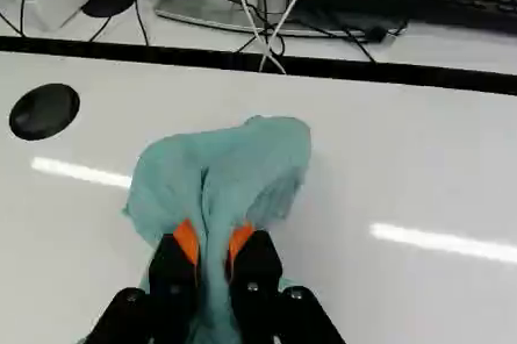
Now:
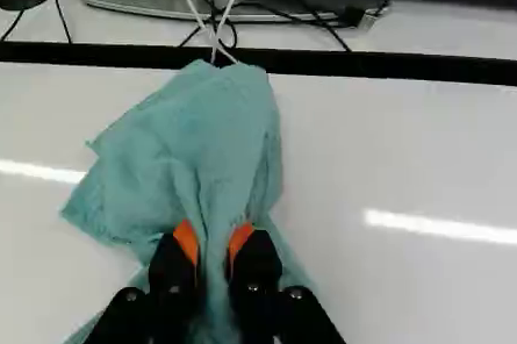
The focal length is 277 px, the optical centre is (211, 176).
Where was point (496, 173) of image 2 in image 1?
[486, 158]
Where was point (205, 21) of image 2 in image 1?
[259, 33]
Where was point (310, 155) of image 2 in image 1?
[342, 138]
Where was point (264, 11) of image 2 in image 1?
[306, 27]
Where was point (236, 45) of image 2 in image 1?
[283, 53]
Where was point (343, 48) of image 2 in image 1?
[369, 59]
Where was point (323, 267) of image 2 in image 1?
[352, 218]
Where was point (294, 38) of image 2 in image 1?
[329, 50]
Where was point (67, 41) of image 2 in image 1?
[145, 43]
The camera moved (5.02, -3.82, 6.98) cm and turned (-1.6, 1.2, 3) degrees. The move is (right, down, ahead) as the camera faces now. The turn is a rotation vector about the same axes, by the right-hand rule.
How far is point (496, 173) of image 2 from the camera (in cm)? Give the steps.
Match in image 1: (486, 158)
Lens distortion: too large to triangulate
Depth ≈ 20.9 cm
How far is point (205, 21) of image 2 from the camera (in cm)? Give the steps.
Match in image 1: (259, 33)
Lens distortion: small
Without the rotation = (259, 33) rotated by (1.6, -1.2, -3) degrees = (246, 21)
Shift in x = 246 − 205 = 41 px
Pixels from centre = 246 − 211 = 35 px
Depth = (focal length × move right − pixels from centre × move ahead) / shift = (277 × 5.02 − 35 × 6.98) / 41 = (1390.54 − 244.3) / 41 = 1146.24 / 41 = 28.0 cm
